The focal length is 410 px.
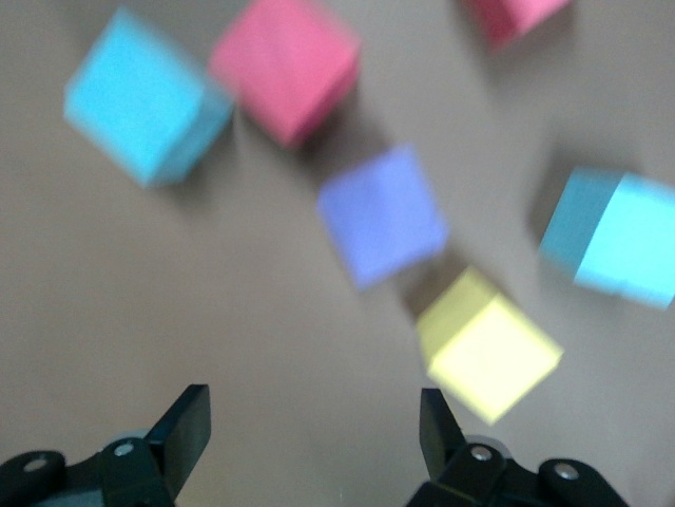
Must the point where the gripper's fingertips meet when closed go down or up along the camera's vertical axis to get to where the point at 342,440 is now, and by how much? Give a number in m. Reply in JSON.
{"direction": "down", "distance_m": 0.095}

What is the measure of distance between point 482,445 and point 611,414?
296mm

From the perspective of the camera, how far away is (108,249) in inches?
12.39

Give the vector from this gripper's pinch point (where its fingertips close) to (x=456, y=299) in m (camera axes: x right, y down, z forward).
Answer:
(0.093, -0.033, 0.128)

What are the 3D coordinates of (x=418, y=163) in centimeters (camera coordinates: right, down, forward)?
(5.4, -6.6, 28.7)

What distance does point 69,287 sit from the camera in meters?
0.325

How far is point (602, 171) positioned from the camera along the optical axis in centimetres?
28.2

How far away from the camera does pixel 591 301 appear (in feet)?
1.007

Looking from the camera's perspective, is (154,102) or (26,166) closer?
(154,102)

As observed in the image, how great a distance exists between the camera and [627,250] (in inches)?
9.32

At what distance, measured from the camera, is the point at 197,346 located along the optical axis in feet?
1.093

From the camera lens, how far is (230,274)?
315 millimetres

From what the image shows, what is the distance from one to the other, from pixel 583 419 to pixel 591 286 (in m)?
0.117

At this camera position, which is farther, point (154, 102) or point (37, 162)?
point (37, 162)

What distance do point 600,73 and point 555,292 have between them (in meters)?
0.152

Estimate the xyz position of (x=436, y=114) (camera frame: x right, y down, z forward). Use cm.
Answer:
(6.5, -9.8, 27.8)

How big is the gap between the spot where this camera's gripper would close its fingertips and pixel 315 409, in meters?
0.191

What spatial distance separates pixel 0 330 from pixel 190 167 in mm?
219

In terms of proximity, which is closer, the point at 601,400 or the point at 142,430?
the point at 601,400

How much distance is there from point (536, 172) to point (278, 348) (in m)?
0.233

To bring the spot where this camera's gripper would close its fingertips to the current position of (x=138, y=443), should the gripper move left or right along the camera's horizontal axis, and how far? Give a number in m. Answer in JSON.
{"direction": "left", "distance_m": 0.045}

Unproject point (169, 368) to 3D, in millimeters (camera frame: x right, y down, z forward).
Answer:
(-143, 92, 340)

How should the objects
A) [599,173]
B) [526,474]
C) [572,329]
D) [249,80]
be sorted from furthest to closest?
[572,329], [599,173], [249,80], [526,474]

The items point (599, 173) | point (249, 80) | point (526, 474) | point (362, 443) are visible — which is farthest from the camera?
point (362, 443)

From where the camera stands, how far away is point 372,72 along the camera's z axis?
0.272 m

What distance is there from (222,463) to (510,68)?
0.390 meters

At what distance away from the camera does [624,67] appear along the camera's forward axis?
264mm
